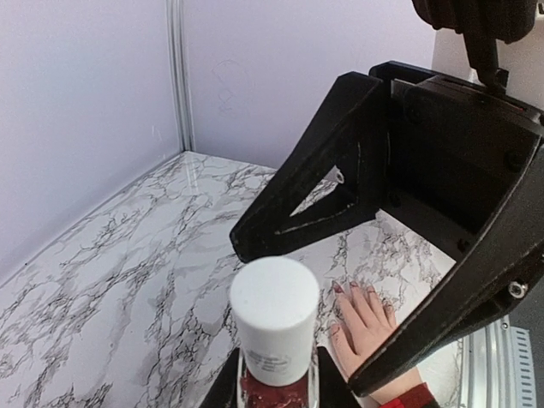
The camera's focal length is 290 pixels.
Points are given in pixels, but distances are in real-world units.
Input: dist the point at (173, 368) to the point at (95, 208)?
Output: About 419 mm
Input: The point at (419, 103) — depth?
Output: About 92 mm
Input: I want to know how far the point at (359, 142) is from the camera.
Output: About 104 mm
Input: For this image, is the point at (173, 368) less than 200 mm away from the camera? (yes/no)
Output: No
